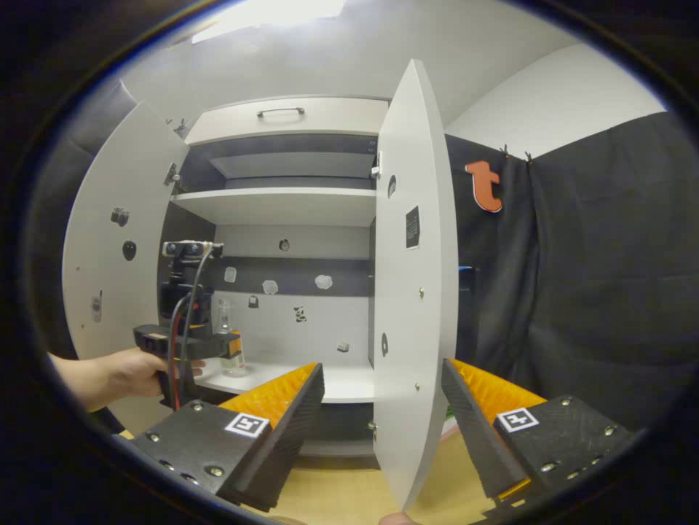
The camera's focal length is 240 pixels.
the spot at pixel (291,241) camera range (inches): 25.0
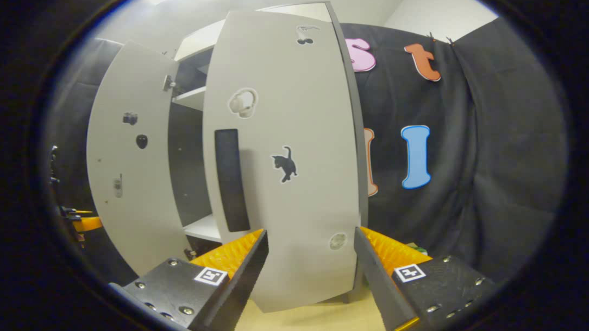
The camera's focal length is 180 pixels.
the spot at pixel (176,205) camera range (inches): 15.9
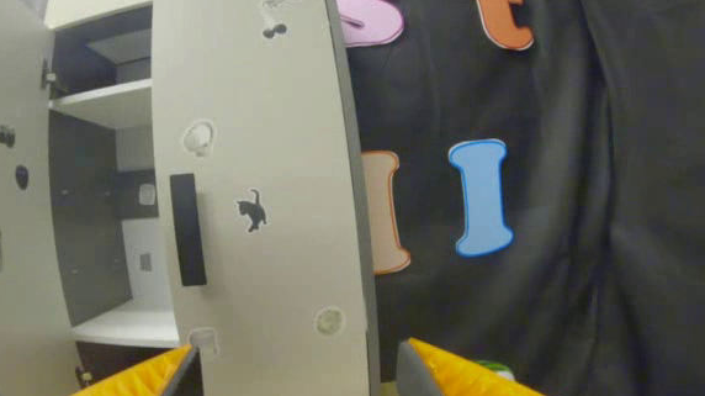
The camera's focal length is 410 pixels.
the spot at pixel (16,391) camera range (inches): 11.9
